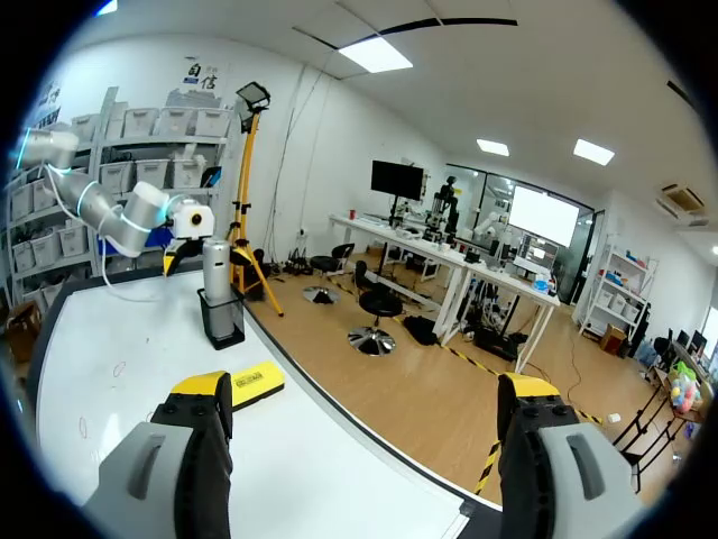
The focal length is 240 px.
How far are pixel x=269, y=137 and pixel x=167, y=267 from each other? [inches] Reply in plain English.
Pixel x=269, y=137 and pixel x=167, y=267 are 98.9 inches apart.
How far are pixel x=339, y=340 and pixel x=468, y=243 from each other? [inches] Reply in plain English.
Pixel x=339, y=340 and pixel x=468, y=243 are 87.5 inches apart.
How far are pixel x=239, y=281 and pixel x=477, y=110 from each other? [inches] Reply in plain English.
Pixel x=239, y=281 and pixel x=477, y=110 are 144.7 inches apart.
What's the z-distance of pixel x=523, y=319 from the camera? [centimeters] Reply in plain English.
Along the camera's viewing axis, pixel x=523, y=319 is 280.7 centimeters out.
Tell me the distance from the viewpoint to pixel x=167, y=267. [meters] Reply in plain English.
The estimated depth of pixel x=167, y=267 from the camera is 0.304 meters.
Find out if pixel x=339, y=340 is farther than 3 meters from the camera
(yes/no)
no
